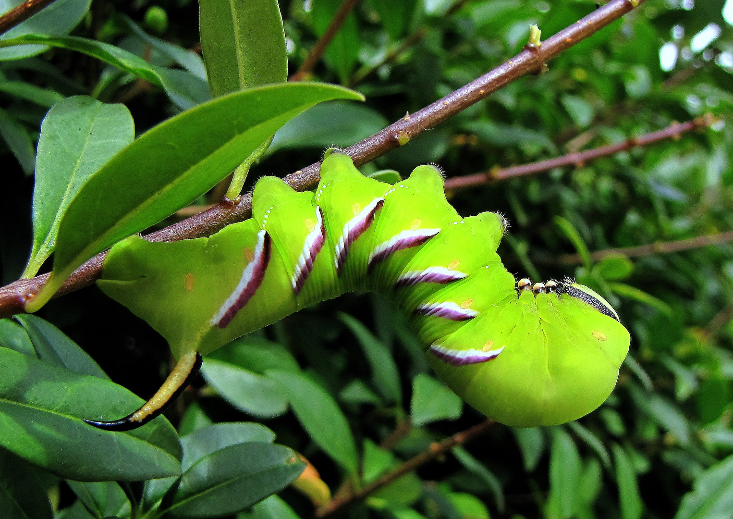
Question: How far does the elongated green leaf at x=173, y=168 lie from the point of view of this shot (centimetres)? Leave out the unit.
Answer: 9.8

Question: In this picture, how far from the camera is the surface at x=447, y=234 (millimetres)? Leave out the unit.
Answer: 131

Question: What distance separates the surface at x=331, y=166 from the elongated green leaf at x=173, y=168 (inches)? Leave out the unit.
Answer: 1.4

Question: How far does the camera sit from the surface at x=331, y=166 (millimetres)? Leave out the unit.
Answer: 127

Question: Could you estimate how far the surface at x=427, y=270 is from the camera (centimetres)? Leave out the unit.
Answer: 13.0

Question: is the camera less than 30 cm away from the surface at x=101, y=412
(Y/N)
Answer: Y

